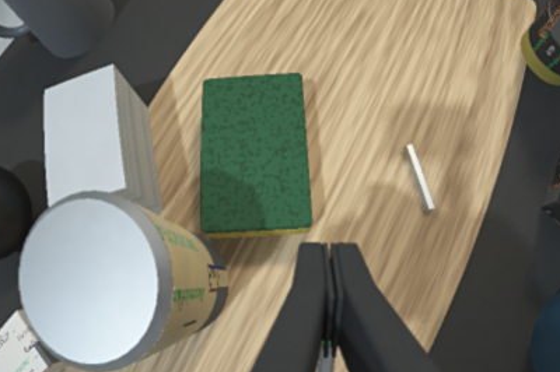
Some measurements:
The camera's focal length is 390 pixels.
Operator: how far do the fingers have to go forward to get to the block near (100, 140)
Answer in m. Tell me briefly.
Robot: About 0.10m.
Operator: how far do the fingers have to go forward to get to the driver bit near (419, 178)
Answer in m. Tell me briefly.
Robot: About 0.14m.
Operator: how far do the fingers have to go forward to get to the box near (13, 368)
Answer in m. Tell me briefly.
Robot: About 0.04m.
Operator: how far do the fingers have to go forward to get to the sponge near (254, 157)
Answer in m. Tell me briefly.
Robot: About 0.12m.
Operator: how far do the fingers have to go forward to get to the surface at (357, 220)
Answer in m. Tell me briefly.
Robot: About 0.13m.
